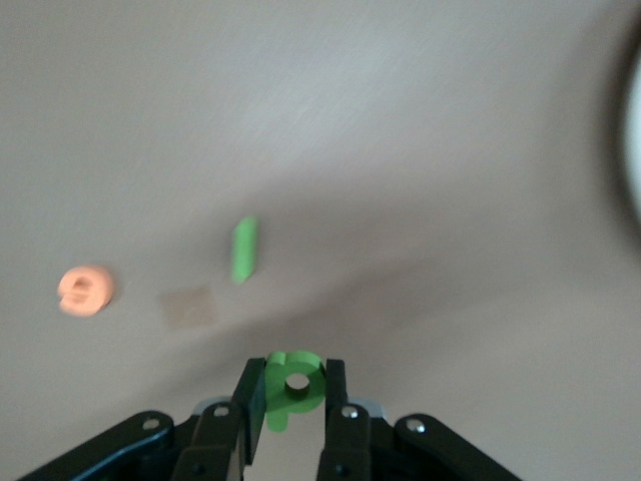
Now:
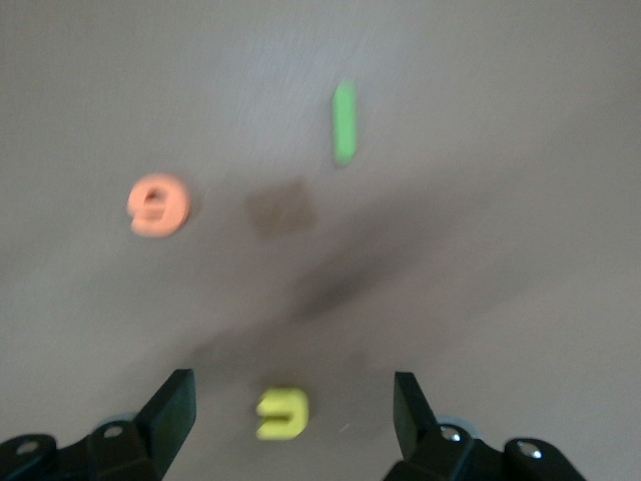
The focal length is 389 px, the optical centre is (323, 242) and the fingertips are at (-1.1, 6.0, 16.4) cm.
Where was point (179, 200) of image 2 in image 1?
[101, 290]
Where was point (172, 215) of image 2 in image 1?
[94, 301]
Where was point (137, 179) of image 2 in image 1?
[68, 270]
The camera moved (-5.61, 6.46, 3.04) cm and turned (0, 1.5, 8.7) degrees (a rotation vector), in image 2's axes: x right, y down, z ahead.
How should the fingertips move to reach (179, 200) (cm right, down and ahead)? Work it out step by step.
Same point in image 1: (101, 290)
Lens distortion: small
Without the rotation = (101, 290) rotated by (0, -1.5, -8.7) degrees = (97, 325)
Disparity in y = 325 - 200 = 125 px
Pixels from centre = 325 - 242 = 83 px
Depth = (focal length * move down - pixels from centre * move ahead) / disparity = (389 * 6.46 - 83 * 3.04) / 125 = (2512.94 - 252.32) / 125 = 2260.62 / 125 = 18.1 cm
Right of the camera = (x - centre x) * depth / focal length = (179 - 323) * 18.1 / 389 = -6.7 cm
Down from the camera = (y - centre y) * depth / focal length = (200 - 242) * 18.1 / 389 = -2.0 cm
Offset = (right, down, depth) - fingertips = (-6.7, -2.0, 18.1) - (-1.1, 6.0, 16.4) = (-5.6, -8.0, 1.7) cm
Between the fingers? no
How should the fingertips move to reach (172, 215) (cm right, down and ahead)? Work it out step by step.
Same point in image 1: (94, 301)
Lens distortion: small
Without the rotation = (94, 301) rotated by (0, -1.5, -8.7) degrees = (92, 337)
Disparity in y = 337 - 215 = 122 px
Pixels from centre = 337 - 242 = 95 px
Depth = (focal length * move down - pixels from centre * move ahead) / disparity = (389 * 6.46 - 95 * 3.04) / 122 = (2512.94 - 288.8) / 122 = 2224.14 / 122 = 18.2 cm
Right of the camera = (x - centre x) * depth / focal length = (172 - 323) * 18.2 / 389 = -7.1 cm
Down from the camera = (y - centre y) * depth / focal length = (215 - 242) * 18.2 / 389 = -1.3 cm
Offset = (right, down, depth) - fingertips = (-7.1, -1.3, 18.2) - (-1.1, 6.0, 16.4) = (-6.0, -7.3, 1.8) cm
Between the fingers? no
